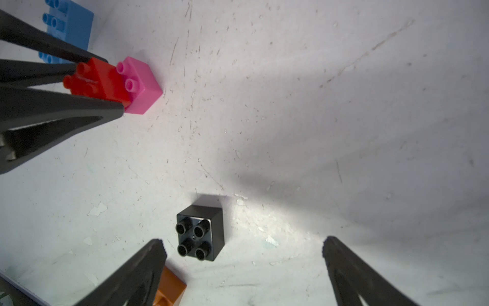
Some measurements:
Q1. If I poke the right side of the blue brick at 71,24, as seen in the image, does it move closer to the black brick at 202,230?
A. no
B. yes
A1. A

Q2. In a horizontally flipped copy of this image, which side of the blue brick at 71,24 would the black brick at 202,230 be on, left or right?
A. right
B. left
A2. B

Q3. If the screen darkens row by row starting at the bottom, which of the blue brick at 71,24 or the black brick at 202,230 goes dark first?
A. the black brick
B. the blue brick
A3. A

